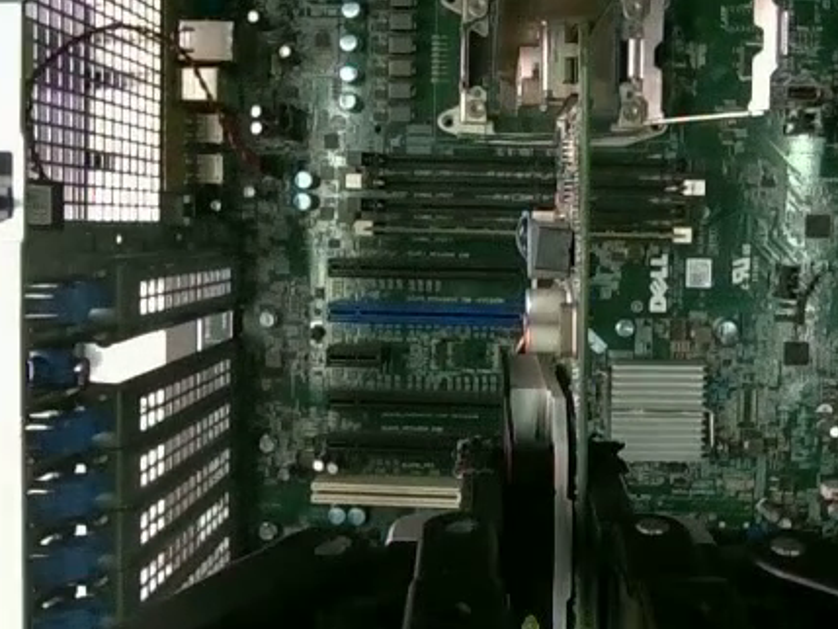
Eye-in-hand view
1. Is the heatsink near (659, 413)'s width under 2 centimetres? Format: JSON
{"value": false}
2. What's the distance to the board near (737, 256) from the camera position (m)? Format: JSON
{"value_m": 0.349}
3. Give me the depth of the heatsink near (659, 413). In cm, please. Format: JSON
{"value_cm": 34.7}
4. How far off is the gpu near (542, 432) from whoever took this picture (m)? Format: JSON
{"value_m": 0.139}
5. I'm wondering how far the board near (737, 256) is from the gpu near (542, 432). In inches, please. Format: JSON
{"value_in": 9.2}
